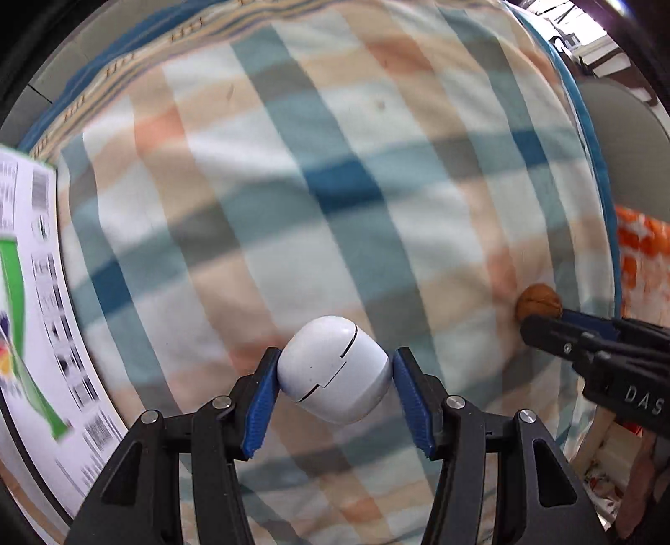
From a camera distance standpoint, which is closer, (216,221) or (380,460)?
(216,221)

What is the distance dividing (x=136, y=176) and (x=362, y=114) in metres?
0.131

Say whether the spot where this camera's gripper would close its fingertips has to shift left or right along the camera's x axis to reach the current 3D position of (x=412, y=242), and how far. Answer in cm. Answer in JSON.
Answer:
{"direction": "right", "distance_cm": 3.9}

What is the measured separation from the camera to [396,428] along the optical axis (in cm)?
13.7

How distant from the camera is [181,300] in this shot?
11.6 cm

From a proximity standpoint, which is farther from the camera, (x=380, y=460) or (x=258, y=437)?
(x=380, y=460)

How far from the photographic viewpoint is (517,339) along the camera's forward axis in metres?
0.142

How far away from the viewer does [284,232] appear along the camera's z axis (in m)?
0.119

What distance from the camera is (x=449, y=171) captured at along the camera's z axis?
124mm

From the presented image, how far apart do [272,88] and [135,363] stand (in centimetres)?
17.6

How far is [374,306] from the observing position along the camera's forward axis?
0.128 meters

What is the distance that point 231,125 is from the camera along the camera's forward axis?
10.8 cm

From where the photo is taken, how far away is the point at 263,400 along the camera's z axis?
7.2 centimetres

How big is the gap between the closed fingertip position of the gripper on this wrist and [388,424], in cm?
5.8

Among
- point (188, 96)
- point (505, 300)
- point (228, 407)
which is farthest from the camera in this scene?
point (505, 300)

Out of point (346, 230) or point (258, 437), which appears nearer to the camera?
point (258, 437)

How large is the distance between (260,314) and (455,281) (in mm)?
104

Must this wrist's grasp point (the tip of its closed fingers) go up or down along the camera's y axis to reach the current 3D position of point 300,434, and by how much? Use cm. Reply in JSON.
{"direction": "down", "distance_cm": 5.1}

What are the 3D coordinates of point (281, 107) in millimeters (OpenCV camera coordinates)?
(-29, -93, 110)

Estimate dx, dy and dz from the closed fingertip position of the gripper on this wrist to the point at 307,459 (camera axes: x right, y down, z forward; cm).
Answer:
(-1.8, 7.3, 0.2)

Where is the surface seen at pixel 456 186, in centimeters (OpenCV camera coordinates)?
(6.7, -5.5, 12.6)

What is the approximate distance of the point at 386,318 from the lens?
0.424 ft

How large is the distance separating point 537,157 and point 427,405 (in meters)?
0.187

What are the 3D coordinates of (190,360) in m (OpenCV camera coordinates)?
(-0.079, 0.040, 0.119)

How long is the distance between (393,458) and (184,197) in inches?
7.85

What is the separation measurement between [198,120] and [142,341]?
5.00 inches

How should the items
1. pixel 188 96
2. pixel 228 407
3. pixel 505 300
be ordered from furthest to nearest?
1. pixel 505 300
2. pixel 188 96
3. pixel 228 407
